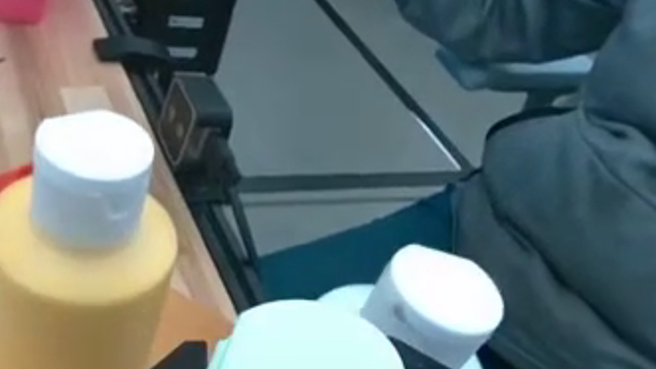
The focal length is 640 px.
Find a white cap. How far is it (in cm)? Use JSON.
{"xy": [95, 147], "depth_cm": 14.4}
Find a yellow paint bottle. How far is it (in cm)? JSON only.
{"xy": [78, 225], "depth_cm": 14.7}
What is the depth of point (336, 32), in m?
2.827
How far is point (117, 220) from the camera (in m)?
0.148
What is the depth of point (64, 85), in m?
0.459
